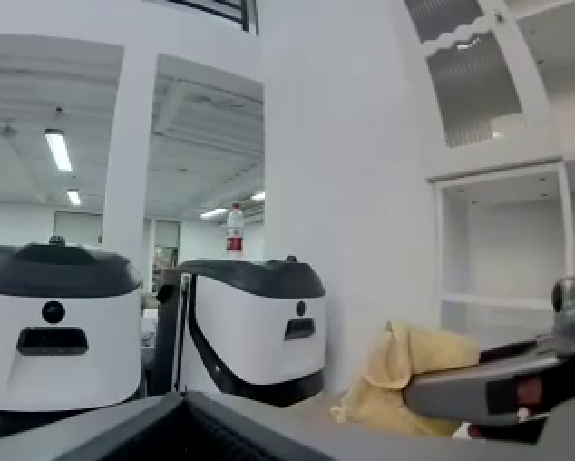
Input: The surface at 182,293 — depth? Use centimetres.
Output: 96.4 centimetres
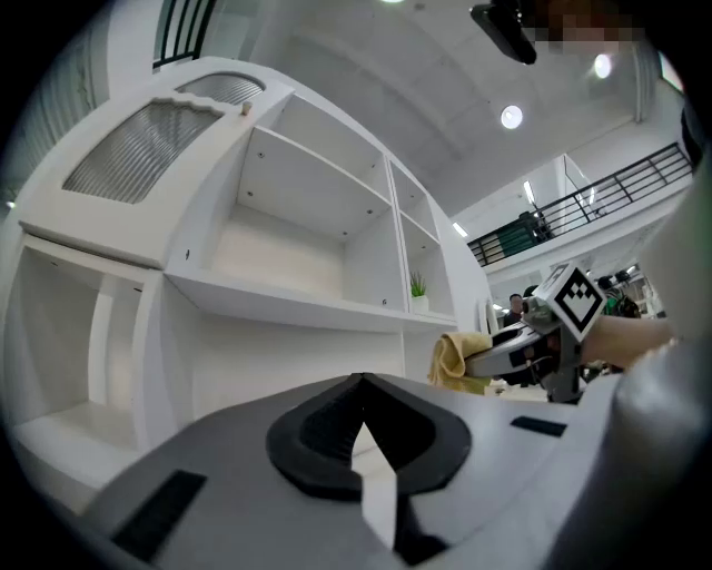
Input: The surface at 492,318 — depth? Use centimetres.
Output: 156.9 centimetres
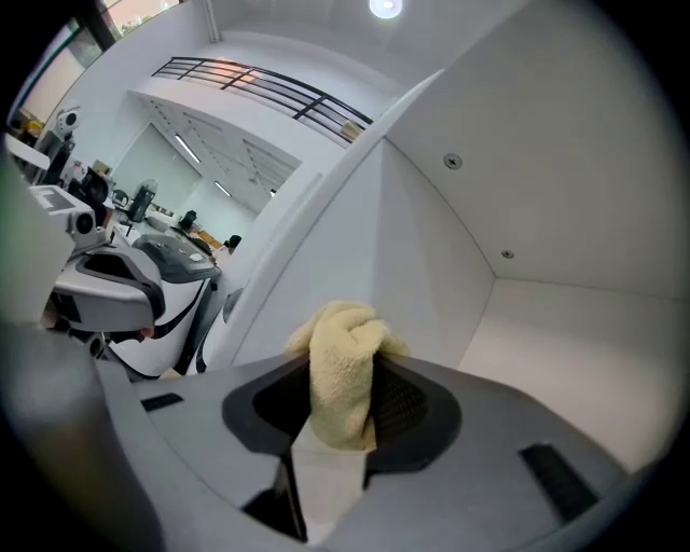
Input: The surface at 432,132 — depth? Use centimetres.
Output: 8.9 centimetres
